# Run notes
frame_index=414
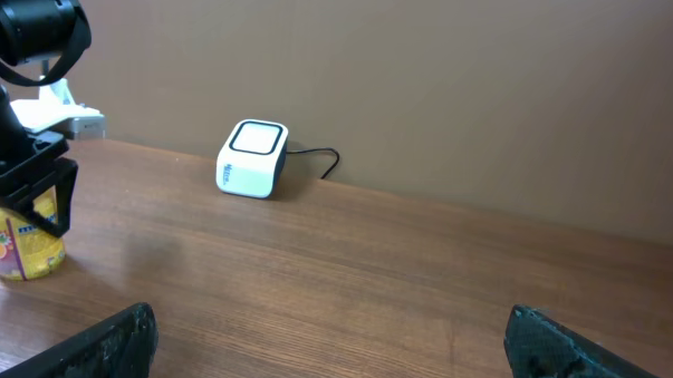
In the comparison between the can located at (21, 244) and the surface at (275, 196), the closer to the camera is the can located at (21, 244).
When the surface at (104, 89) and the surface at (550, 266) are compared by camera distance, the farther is the surface at (104, 89).
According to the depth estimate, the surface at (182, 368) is 0.28 m from the camera.
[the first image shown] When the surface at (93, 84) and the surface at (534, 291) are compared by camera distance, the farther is the surface at (93, 84).
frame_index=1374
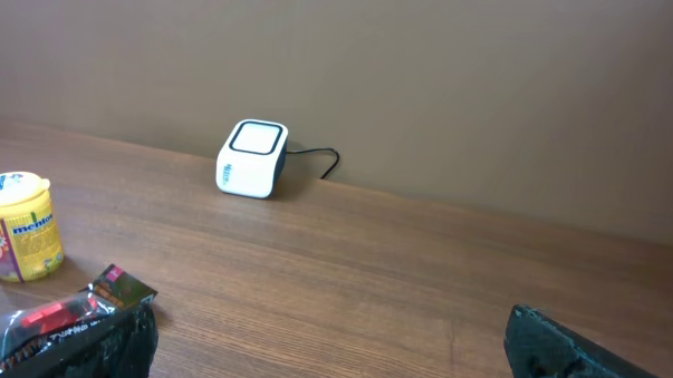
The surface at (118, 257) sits 0.39 m from the camera.
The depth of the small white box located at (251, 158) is 0.54 m.
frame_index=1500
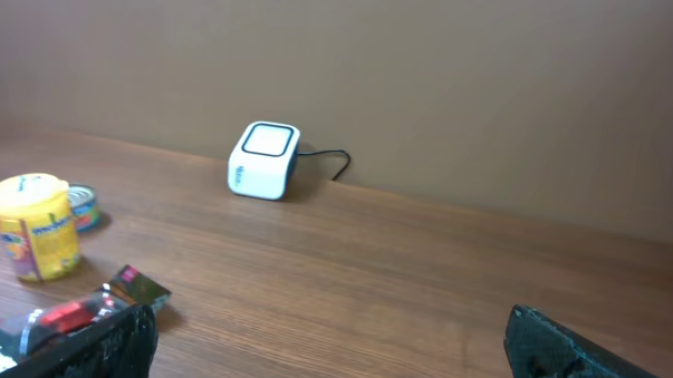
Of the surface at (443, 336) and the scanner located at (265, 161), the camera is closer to the surface at (443, 336).
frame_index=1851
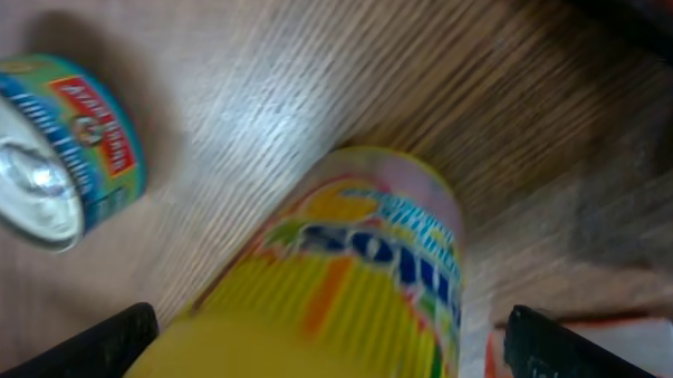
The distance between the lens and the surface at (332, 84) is 0.11 m.
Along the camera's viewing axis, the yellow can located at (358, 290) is 0.06 m out.
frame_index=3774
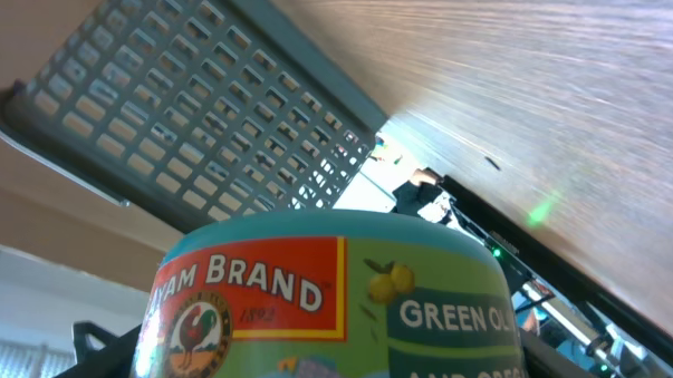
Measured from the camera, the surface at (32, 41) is 0.63 m away.
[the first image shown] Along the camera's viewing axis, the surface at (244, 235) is 0.46 m out.
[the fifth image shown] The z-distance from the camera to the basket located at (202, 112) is 0.41 m.
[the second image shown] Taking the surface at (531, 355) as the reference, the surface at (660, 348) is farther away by 0.29 m.
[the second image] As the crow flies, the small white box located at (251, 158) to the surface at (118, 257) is 0.22 m.
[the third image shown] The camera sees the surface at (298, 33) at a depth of 0.58 m.
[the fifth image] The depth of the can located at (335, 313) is 0.05 m.
